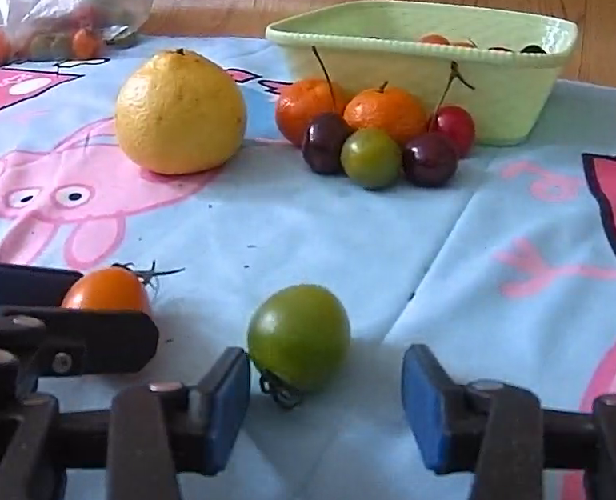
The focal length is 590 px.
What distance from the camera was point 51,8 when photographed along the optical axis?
1.362 feet

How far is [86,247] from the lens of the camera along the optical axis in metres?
0.192

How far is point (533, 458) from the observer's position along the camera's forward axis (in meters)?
0.070

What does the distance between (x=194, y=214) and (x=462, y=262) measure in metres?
0.094

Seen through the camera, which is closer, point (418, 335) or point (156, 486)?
point (156, 486)

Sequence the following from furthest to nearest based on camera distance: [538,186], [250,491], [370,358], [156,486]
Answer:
[538,186], [370,358], [250,491], [156,486]

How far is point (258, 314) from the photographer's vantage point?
0.121 metres

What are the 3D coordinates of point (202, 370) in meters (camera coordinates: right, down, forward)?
(-0.026, 0.030, 0.143)

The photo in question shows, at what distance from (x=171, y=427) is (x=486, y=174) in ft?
0.562

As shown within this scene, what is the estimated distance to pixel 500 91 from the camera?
221 millimetres

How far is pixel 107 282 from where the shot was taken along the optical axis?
0.148 metres

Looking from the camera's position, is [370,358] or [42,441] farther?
[370,358]

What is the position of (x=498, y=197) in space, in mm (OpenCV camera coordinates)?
(69, -19, 205)

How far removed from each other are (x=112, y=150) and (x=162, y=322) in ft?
0.426

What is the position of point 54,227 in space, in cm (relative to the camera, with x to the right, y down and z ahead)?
(-9.3, -0.7, 20.4)

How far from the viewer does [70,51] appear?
43.0 cm

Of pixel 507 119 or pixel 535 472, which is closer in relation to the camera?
pixel 535 472

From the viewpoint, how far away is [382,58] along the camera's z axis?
23.0cm

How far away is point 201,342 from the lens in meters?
0.152

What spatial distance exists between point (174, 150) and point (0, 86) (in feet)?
0.805

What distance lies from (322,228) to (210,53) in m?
0.261

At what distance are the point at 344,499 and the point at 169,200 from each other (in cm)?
13.8

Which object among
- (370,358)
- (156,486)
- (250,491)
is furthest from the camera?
(370,358)
